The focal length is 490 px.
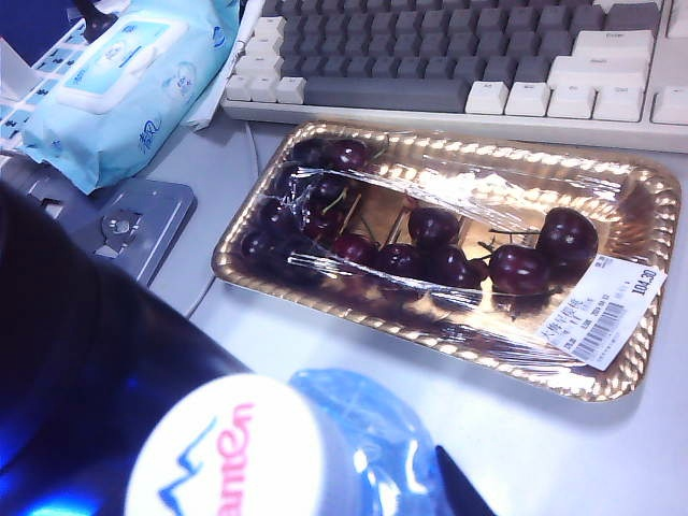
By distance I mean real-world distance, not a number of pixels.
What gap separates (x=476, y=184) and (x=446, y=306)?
0.084 metres

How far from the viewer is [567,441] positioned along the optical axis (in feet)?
0.730

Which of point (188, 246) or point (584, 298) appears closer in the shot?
point (584, 298)

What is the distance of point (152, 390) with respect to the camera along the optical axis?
11.6 cm

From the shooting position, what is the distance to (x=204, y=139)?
1.363 feet

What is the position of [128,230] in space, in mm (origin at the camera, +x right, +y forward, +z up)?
(-163, 360, 19)

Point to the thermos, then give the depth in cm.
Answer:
(87, 355), 10.0 cm

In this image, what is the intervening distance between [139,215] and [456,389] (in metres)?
0.262

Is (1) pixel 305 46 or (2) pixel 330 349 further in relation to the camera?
(1) pixel 305 46

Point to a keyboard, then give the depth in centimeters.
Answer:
[453,60], 32.4 centimeters

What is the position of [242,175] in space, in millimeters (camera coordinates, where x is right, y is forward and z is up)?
(-83, 378, 62)

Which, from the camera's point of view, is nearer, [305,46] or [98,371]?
[98,371]

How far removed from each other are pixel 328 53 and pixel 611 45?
7.40 inches

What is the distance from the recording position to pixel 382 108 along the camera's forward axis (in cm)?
33.5

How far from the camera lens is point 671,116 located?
259mm

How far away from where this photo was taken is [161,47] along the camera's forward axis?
16.13 inches

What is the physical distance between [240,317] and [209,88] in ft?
0.732

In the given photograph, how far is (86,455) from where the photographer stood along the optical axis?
104 mm

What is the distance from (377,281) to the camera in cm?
27.2
